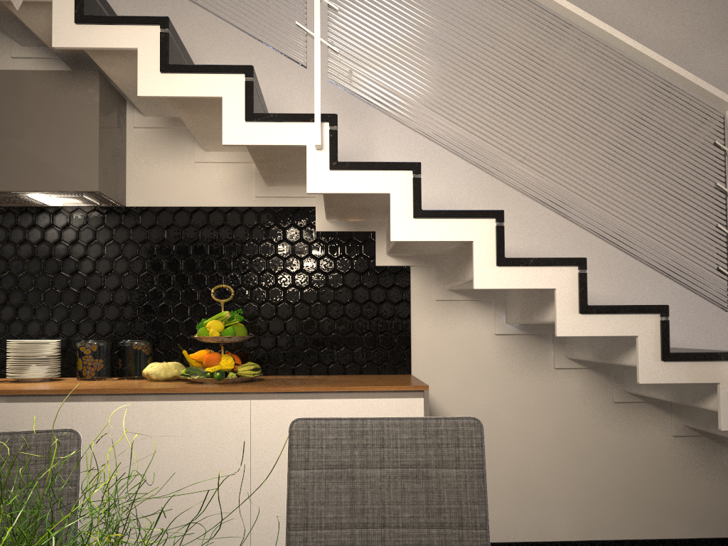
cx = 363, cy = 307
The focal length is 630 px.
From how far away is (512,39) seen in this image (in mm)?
2202

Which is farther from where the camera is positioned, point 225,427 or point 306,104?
point 306,104

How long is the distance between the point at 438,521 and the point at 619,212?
54.4 inches

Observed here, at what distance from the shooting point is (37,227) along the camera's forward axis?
3.03 metres

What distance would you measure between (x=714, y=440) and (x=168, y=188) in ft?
9.79

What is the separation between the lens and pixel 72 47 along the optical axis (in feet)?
7.20

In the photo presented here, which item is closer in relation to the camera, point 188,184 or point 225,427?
point 225,427

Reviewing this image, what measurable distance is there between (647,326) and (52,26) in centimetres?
234

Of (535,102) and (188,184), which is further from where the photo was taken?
(188,184)

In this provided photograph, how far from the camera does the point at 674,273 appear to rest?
86.5 inches

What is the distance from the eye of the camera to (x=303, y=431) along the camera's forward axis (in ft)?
4.52

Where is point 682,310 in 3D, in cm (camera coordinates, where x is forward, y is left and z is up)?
(317, -160, -1)

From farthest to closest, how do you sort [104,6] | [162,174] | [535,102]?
[162,174], [104,6], [535,102]

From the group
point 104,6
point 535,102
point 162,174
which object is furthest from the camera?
point 162,174

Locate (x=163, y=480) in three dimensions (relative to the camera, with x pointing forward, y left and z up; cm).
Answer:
(243, 78, -67)

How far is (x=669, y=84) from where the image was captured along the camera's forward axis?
2220 mm

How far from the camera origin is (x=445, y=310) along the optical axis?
312 cm

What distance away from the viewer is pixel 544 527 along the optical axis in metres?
3.10

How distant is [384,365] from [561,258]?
114cm

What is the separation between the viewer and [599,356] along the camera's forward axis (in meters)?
2.70

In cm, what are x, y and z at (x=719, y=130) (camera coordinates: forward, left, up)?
(222, -125, 63)

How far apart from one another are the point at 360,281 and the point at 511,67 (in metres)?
1.26

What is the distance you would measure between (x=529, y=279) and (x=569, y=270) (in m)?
0.15
